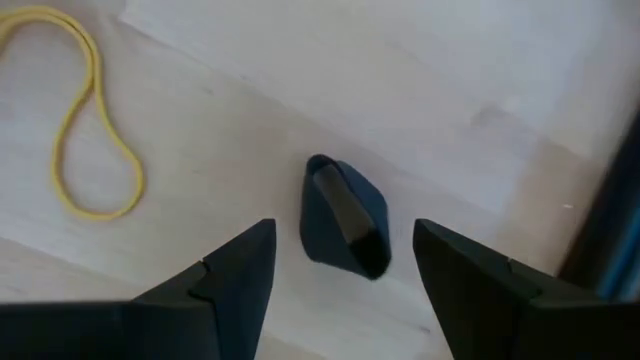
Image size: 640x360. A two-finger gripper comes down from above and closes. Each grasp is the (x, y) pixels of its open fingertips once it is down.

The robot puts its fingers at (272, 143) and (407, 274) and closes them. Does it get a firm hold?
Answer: Yes

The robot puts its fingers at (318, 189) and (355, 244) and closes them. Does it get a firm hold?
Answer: No

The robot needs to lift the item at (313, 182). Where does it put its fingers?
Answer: [[280, 157], [396, 267]]

